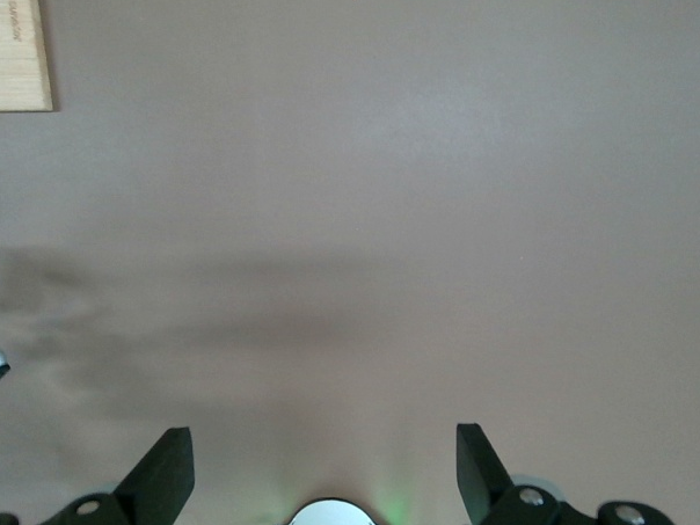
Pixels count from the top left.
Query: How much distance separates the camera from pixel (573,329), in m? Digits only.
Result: 0.640
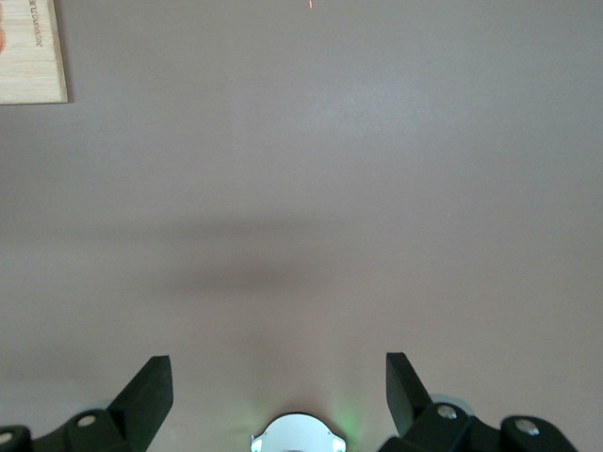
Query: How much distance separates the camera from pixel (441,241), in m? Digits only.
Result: 0.640
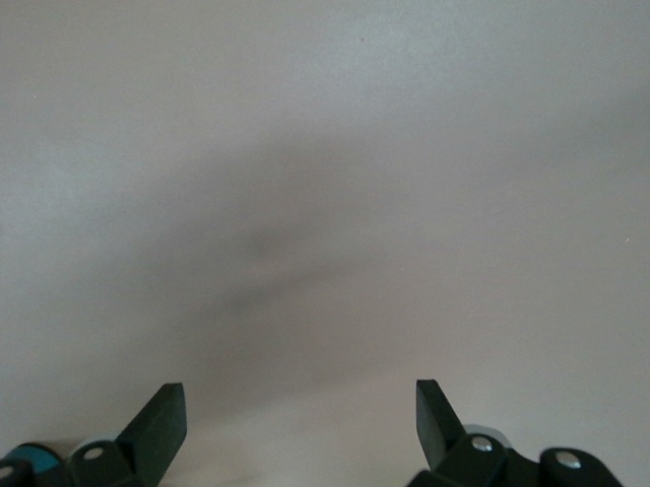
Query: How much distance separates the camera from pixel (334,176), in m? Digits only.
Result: 0.387
